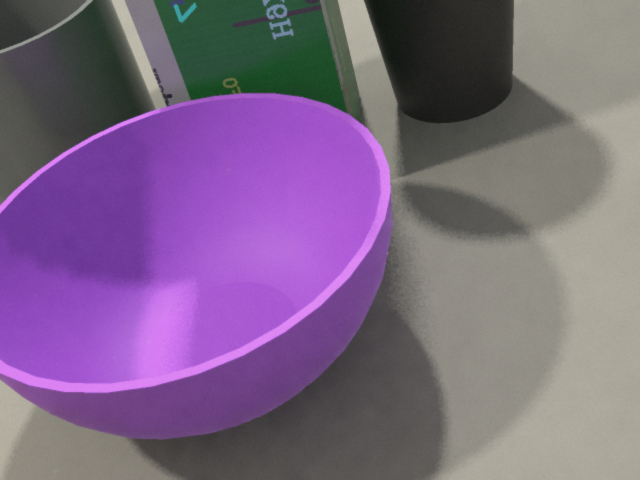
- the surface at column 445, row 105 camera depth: 15.2 inches
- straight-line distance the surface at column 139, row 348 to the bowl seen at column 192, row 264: 1.7 inches
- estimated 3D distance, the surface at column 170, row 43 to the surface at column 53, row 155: 3.4 inches
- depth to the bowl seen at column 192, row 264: 13.6 inches
